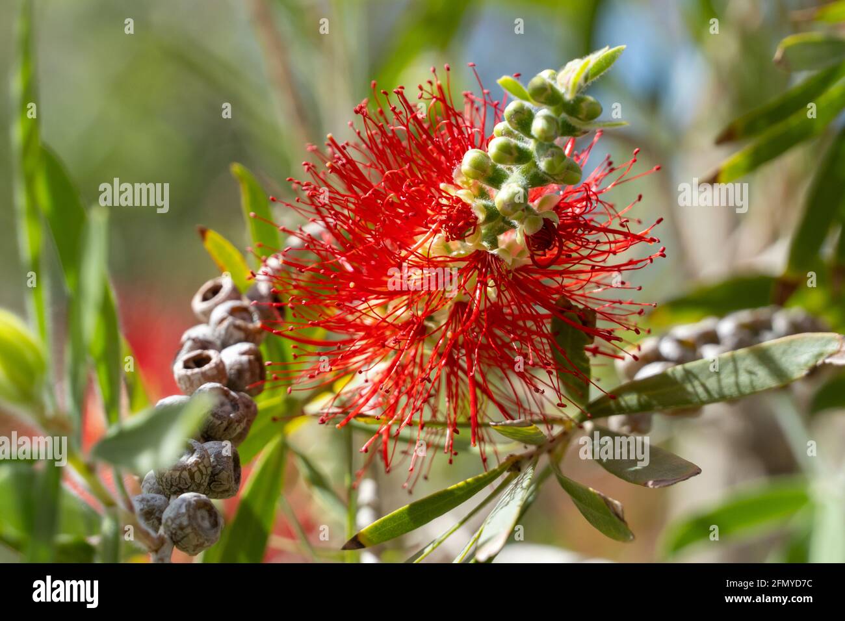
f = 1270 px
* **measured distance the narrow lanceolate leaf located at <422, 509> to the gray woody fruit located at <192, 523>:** 27 mm
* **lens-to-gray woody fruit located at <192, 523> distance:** 143 mm
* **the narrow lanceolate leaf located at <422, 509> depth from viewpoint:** 150 mm
